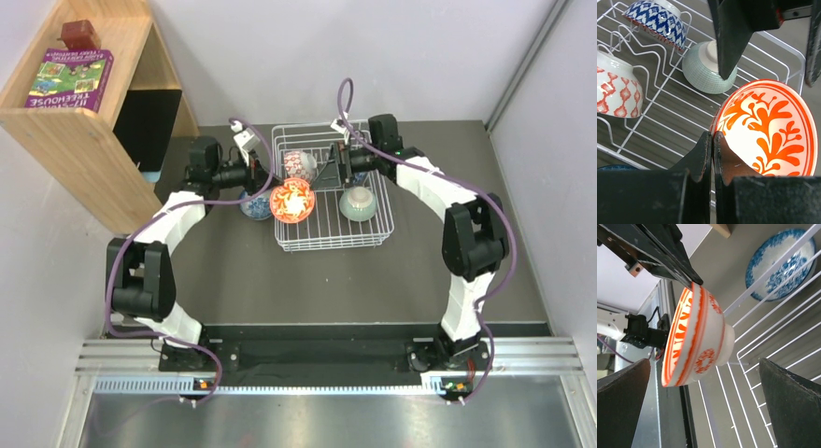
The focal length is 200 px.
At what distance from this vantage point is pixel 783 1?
0.687 feet

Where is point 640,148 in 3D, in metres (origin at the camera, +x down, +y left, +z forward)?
(0.058, 0.110, 0.318)

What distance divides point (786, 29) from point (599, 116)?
556mm

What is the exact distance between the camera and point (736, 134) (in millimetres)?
186

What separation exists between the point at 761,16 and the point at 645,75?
23.6 centimetres

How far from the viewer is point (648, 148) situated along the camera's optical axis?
0.322m

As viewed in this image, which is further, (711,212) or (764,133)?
(764,133)

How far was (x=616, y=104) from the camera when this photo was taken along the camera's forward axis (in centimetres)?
23.5

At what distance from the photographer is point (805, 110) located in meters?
0.188

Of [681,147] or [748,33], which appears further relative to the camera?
[681,147]

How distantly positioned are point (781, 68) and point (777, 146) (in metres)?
0.366

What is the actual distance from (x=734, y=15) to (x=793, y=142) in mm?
151

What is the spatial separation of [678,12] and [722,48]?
0.171m

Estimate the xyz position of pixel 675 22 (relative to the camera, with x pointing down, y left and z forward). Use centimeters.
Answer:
(-14.3, 5.4, 31.6)

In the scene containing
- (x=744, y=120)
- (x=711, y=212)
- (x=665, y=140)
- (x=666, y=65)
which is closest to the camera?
(x=711, y=212)

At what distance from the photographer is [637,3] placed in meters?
0.307

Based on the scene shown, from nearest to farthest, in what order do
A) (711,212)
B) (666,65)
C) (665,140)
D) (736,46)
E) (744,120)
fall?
1. (711,212)
2. (744,120)
3. (736,46)
4. (665,140)
5. (666,65)

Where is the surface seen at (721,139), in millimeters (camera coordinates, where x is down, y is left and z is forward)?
(17, -8, 125)

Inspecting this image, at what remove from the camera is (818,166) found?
0.414 meters

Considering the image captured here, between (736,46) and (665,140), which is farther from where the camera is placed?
(665,140)

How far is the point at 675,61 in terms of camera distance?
393 mm

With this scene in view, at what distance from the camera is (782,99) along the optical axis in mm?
186

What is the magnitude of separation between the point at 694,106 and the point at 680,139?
2.56 inches
